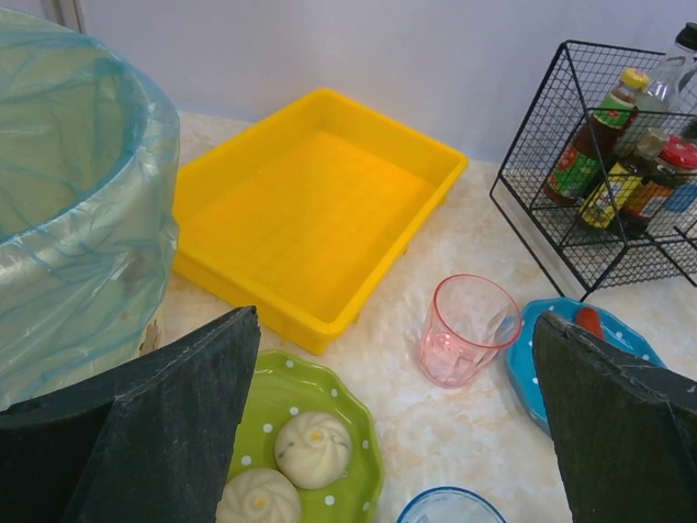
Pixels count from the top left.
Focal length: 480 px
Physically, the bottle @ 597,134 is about 0.192 metres in length.
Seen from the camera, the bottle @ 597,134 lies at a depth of 0.607 metres.
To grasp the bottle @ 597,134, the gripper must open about 0.050 metres.
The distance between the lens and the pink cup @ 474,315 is 0.475 metres.
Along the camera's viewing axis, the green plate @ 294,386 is 0.418 metres out.
